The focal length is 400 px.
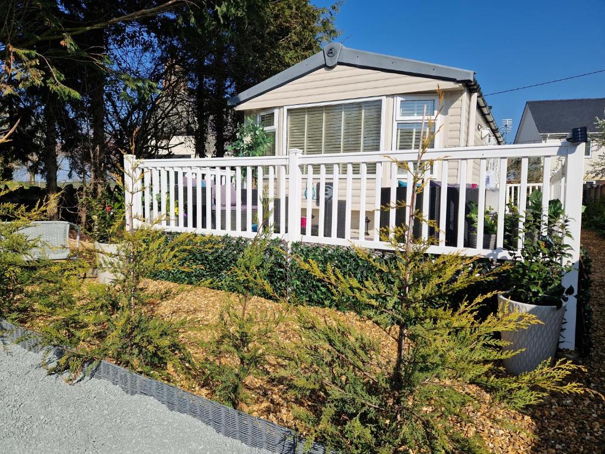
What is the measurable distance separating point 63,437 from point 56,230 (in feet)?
11.2

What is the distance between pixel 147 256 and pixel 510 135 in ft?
125

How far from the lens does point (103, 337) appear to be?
295 cm

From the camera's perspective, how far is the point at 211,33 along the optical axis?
745 cm

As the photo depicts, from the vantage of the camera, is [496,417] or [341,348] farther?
[496,417]

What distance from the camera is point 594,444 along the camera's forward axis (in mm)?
2084

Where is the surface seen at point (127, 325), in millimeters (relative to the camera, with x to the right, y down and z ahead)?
(-1144, 642, 2635)

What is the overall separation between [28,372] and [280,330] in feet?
5.94

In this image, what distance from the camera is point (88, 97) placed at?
7.70 meters

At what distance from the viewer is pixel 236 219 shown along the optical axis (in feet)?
15.5

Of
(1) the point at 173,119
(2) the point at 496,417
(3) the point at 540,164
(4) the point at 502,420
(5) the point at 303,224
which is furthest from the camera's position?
(3) the point at 540,164

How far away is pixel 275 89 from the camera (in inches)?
344

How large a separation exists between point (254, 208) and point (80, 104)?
483 cm

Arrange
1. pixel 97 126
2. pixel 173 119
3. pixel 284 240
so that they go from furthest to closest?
pixel 173 119 → pixel 97 126 → pixel 284 240

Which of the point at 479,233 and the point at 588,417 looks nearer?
the point at 588,417

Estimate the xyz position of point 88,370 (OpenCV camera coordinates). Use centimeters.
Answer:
(-142, 95, 268)

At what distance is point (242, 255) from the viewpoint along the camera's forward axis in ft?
14.0

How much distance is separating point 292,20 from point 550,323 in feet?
43.6

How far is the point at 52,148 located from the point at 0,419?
23.1ft

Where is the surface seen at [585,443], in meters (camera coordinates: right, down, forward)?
(1.48, 1.13, 2.10)

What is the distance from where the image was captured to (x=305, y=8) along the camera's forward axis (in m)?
14.0

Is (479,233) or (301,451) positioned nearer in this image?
(301,451)

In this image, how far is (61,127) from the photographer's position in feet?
26.3
